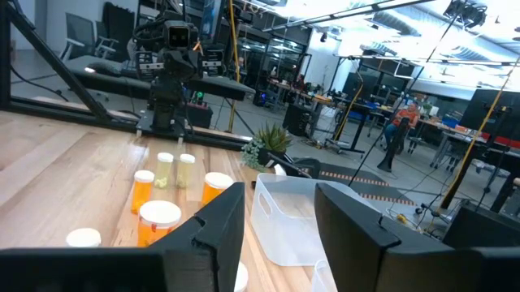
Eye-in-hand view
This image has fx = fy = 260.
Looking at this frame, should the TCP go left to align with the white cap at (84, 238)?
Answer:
Yep.
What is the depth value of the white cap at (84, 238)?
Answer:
Around 23.8 cm.
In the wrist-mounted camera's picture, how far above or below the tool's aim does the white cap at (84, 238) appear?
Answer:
Down 10.5 cm.
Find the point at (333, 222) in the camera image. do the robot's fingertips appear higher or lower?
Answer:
Higher.
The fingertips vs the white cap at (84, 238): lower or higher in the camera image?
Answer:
Higher.
